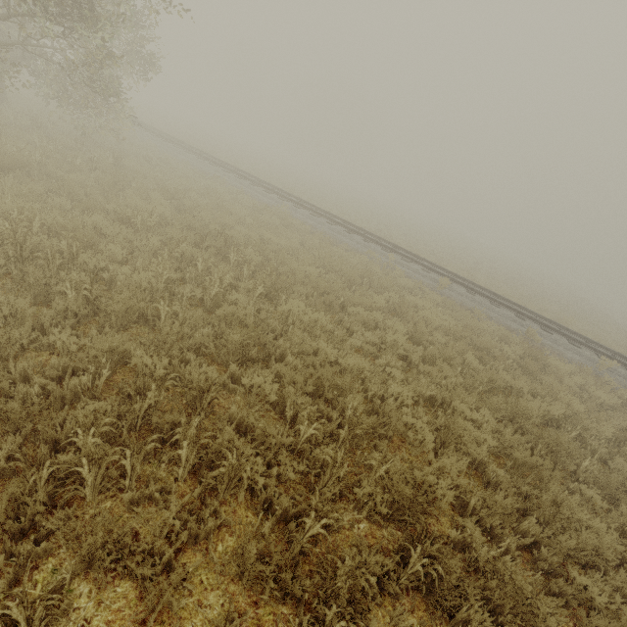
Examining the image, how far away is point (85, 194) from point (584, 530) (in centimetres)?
1297

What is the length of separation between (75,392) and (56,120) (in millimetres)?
16542

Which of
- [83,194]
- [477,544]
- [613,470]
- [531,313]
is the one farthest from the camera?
[531,313]

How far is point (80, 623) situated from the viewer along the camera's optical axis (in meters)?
2.29

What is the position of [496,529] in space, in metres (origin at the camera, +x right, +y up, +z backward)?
(2.41, -2.85, -4.13)

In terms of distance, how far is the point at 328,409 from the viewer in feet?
15.9

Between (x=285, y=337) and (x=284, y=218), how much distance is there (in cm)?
889

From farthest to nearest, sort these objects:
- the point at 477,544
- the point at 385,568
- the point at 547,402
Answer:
1. the point at 547,402
2. the point at 477,544
3. the point at 385,568

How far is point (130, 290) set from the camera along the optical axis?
16.3 feet

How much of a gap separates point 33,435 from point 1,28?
59.4ft

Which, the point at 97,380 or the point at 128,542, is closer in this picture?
the point at 128,542

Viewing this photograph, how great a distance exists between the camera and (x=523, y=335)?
11.9 m

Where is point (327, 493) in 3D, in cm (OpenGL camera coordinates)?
(16, -203, -354)

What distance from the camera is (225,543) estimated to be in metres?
3.04

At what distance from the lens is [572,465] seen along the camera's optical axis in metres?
5.76

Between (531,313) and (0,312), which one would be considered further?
(531,313)

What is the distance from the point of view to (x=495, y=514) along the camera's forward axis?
4.15m

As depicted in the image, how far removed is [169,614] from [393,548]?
2.43 m

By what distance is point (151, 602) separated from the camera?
7.38 ft

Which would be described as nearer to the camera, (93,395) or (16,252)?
(93,395)

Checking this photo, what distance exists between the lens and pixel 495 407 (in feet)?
21.0
